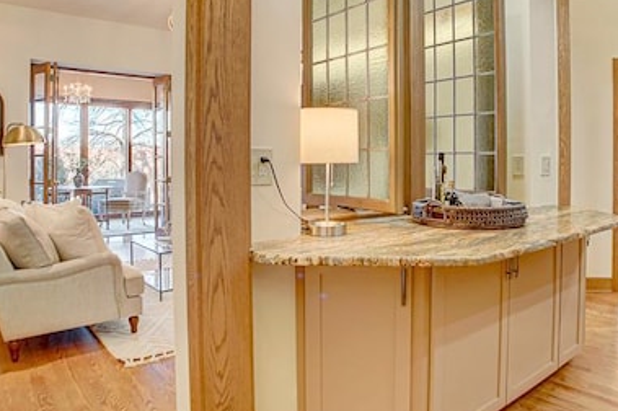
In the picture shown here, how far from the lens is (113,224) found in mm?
9824

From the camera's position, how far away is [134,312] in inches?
142

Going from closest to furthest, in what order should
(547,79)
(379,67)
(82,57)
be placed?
1. (379,67)
2. (547,79)
3. (82,57)

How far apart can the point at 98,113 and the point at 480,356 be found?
9.53m

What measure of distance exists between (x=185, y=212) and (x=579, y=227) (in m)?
1.73

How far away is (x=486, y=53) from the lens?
2.84m

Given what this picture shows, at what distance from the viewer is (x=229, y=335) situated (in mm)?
1686

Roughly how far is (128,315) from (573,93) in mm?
4359

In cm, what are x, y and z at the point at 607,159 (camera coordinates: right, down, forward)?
(296, -46, 448)

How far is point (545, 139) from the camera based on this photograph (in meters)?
3.18

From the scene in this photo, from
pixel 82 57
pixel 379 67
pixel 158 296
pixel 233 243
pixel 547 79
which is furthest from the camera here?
pixel 82 57

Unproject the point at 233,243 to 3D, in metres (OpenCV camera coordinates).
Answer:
(-0.24, 0.12, 1.67)

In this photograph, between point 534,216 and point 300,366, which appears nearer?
point 300,366

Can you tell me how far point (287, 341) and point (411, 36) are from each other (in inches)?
64.0

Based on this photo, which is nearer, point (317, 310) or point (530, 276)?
point (317, 310)

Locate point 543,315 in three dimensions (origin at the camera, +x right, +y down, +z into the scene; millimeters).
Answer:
(1227, 569, 2466)

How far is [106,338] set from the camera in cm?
359

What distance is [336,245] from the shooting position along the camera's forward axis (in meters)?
1.80

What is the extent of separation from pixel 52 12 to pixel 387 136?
5684 mm

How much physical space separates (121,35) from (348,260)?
634cm

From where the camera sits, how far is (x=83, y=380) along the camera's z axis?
2.97m

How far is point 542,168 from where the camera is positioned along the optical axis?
10.4ft

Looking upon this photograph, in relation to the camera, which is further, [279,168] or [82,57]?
[82,57]
